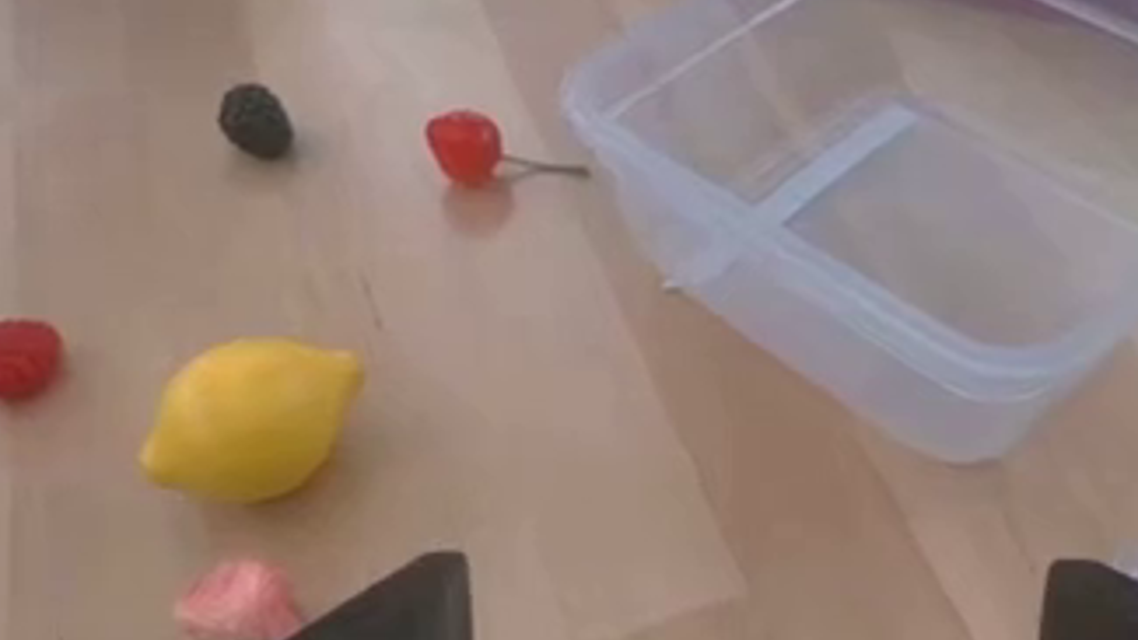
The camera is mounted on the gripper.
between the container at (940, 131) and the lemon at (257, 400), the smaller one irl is the lemon.
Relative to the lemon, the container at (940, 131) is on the right in the image.
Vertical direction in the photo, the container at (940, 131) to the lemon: down.
